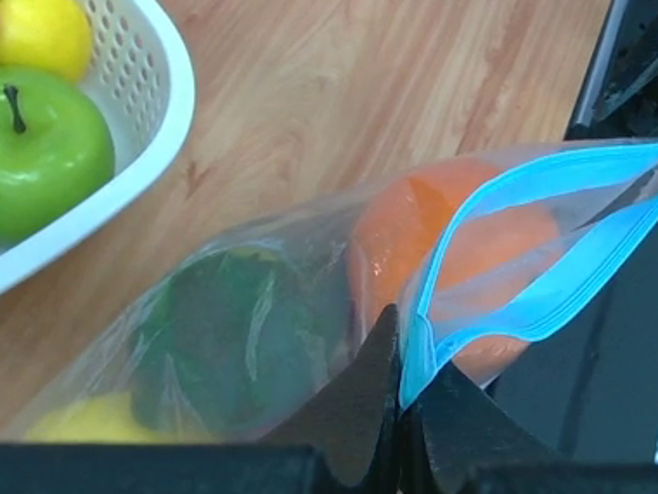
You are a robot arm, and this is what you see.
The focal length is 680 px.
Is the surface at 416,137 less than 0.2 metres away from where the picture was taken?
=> No.
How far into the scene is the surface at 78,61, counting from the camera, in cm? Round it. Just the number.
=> 35
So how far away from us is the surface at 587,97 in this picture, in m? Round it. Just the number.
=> 0.51
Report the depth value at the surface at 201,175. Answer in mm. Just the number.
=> 400
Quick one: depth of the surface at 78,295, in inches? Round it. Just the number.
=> 14
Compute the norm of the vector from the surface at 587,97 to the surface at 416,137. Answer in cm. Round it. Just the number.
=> 16
